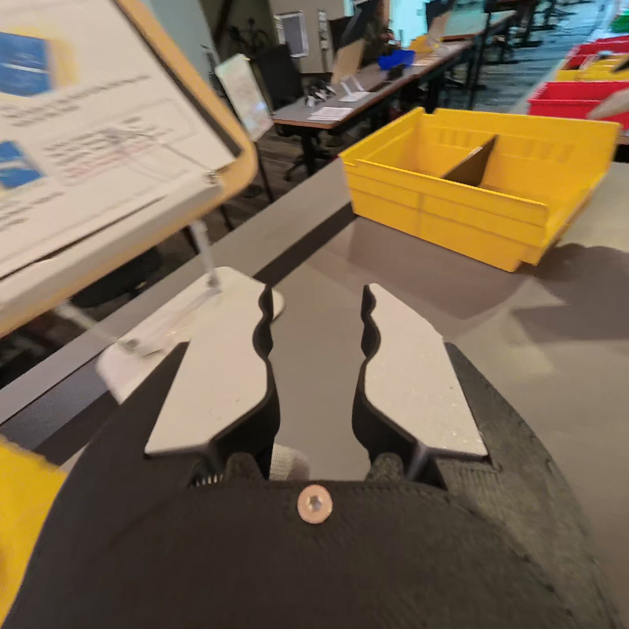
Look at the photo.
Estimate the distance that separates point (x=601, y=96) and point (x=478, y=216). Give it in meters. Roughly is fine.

Best guess: 1.75 m.

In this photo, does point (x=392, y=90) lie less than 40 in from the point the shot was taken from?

no

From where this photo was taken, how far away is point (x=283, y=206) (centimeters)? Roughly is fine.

It's about 56 cm away.

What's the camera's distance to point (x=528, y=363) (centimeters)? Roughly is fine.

I'd estimate 28 cm.

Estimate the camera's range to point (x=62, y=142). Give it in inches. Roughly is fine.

Estimated at 9 in.

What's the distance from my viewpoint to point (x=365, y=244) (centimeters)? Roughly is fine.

Close to 44 cm.

